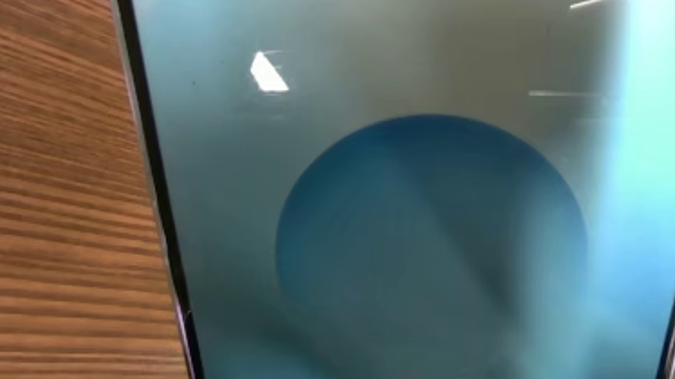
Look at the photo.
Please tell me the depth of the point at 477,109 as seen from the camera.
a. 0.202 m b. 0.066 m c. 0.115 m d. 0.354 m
b.
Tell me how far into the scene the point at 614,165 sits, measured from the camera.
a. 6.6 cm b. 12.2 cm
a.
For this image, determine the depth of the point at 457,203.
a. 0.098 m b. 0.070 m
b.
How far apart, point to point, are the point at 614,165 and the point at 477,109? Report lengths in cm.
1.8 cm
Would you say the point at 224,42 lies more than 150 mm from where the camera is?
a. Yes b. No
b.
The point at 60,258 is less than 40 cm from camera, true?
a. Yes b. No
a.
